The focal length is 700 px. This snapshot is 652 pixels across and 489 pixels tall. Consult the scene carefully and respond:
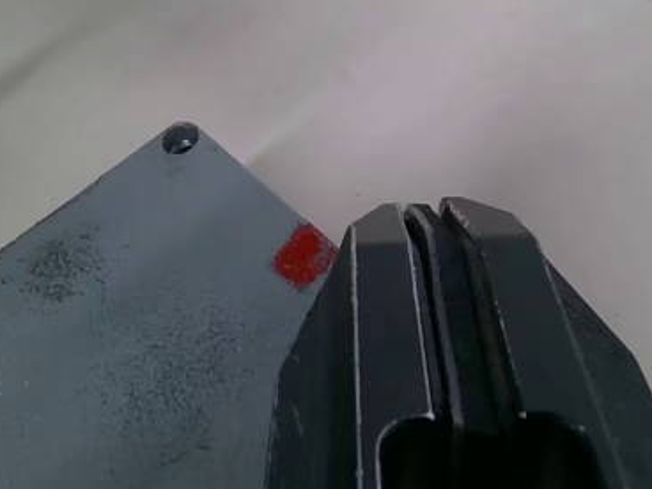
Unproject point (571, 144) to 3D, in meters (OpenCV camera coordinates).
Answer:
(0.070, -0.029, 0.193)

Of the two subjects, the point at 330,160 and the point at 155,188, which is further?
the point at 330,160

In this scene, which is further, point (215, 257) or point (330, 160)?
point (330, 160)

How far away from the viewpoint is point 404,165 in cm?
19.8

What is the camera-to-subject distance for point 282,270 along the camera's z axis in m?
0.12

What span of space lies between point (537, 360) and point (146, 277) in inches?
3.24

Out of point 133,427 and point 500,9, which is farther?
point 500,9

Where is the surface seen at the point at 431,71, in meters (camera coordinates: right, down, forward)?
(0.033, -0.055, 0.217)

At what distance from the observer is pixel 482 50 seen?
21.8cm

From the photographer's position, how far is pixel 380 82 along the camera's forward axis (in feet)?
0.71

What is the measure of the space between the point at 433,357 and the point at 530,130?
0.15m

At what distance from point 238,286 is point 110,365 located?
0.03 meters

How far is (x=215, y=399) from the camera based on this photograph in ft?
0.37

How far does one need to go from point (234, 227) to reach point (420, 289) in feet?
0.21

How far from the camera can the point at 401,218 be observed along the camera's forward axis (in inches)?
3.66

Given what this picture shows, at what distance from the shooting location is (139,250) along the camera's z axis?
12.9 centimetres

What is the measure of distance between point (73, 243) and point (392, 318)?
0.276 feet

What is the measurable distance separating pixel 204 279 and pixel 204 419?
2.5 cm

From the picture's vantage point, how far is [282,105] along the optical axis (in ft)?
0.71

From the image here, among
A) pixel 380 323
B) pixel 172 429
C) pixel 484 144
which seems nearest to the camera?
pixel 380 323

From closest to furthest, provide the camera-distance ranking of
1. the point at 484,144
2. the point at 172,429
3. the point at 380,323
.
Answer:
the point at 380,323 < the point at 172,429 < the point at 484,144

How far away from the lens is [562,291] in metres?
0.07

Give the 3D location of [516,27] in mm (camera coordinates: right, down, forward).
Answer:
(62, -71, 221)
